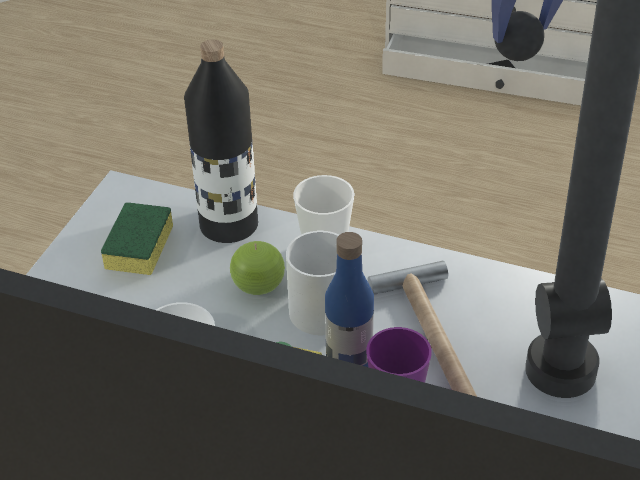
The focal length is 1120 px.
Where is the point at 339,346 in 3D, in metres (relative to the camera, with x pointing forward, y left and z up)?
(1.381, -0.024, -0.132)

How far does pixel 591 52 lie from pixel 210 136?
1.870ft

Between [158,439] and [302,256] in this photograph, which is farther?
[302,256]

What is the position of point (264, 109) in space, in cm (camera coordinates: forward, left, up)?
(342.7, 17.0, 40.0)

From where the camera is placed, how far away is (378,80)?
353.1cm

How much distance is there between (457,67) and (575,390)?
2159 mm

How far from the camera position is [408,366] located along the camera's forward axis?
1.386 metres

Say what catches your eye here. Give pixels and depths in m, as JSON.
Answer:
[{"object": "mug", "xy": [309, 288], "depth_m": 1.445}, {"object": "hammer", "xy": [426, 315], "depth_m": 1.491}]

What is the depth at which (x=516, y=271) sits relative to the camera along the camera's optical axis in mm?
1585

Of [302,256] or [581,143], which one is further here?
[302,256]

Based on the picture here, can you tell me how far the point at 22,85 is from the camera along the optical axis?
11.634 feet

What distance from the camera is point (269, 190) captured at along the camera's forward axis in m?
3.141

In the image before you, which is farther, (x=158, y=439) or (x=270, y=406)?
(x=158, y=439)

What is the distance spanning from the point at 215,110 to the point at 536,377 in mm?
543

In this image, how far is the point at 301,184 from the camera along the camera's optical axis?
1574 mm

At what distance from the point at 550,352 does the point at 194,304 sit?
1.545 feet

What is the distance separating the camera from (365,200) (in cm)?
310.1

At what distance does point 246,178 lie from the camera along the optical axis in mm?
1579
